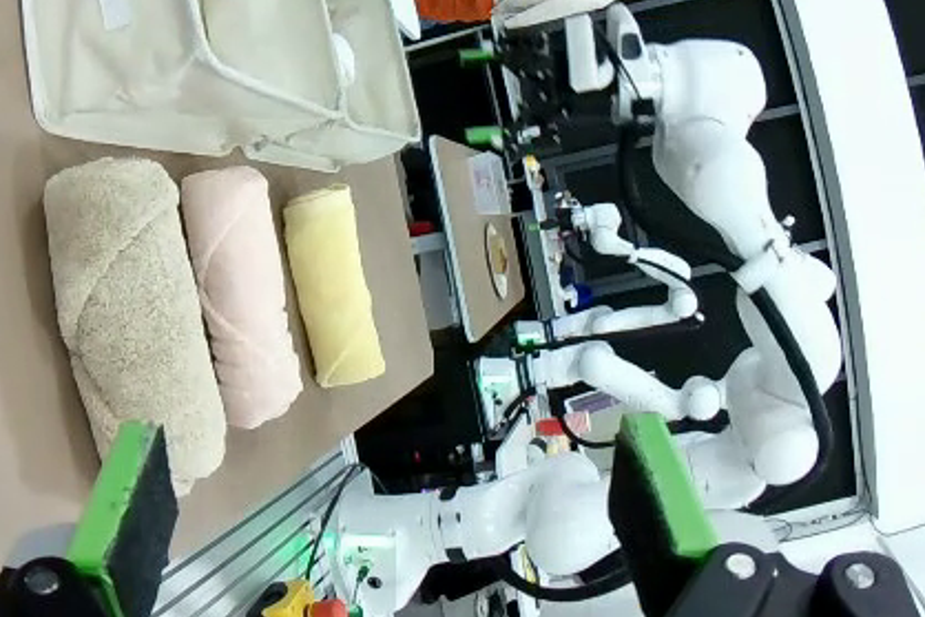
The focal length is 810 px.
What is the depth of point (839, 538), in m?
3.478
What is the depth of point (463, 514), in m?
1.089
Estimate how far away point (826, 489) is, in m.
3.715
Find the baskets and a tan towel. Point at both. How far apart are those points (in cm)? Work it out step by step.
Baskets: at (189, 3), depth ≈ 47.4 cm
Tan towel: at (131, 312), depth ≈ 46.5 cm
Gap across the image ≈ 19.2 cm
Depth gap = 47.4 - 46.5 = 0.9 cm
Total distance = √(gap across the image² + depth gap²) = √(19.2² + 0.9²) = 19.2 cm
